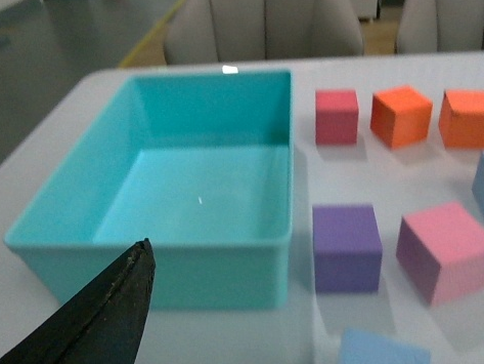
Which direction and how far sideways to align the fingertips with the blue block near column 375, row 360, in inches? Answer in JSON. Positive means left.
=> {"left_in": -2.4}
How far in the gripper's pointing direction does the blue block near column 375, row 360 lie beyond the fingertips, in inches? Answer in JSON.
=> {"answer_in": 3.4}
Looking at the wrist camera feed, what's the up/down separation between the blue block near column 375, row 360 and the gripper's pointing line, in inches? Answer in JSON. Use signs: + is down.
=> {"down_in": 7.5}
